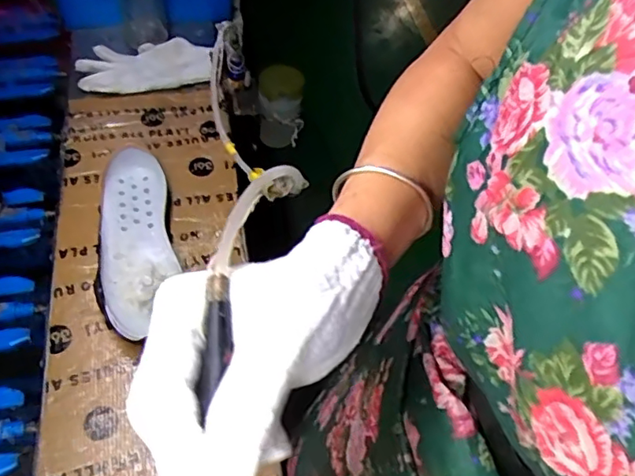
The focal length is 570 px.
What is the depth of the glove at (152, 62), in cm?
84.7
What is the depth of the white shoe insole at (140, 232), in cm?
66.7
